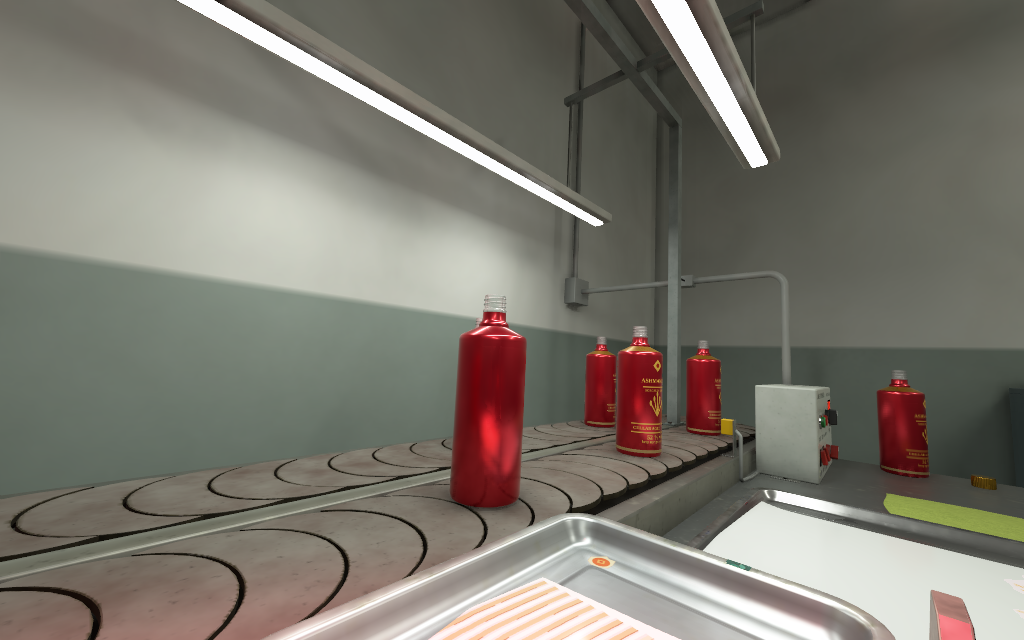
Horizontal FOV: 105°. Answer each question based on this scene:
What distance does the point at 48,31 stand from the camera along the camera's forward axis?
59.3cm

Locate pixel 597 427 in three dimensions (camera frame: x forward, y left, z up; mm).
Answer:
(1038, -224, -281)

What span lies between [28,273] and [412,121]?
2.046 ft

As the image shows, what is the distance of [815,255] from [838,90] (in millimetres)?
727

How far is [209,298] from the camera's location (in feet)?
2.379

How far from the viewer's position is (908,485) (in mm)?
825

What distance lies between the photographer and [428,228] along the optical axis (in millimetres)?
1088

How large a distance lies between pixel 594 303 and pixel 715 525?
1.254 meters

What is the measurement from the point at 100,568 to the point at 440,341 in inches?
32.94

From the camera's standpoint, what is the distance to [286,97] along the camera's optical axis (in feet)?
2.733

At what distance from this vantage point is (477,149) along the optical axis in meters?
0.868

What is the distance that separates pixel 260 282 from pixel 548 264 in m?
0.952

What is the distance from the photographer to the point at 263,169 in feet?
2.614

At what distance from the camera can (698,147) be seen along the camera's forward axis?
6.919 feet

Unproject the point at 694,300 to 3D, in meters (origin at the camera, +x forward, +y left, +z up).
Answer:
(2.036, -0.937, 0.100)

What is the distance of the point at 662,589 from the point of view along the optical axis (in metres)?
0.295

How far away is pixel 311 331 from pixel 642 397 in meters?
0.691

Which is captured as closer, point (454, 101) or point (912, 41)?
point (454, 101)

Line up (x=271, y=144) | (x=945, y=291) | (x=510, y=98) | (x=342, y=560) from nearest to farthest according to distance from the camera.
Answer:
(x=342, y=560)
(x=271, y=144)
(x=510, y=98)
(x=945, y=291)

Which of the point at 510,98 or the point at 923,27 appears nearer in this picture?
the point at 510,98

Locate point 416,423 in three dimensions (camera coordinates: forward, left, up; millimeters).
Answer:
(1038, 250, -271)

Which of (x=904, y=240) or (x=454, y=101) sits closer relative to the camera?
(x=454, y=101)

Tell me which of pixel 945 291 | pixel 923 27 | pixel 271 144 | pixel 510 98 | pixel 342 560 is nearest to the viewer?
pixel 342 560
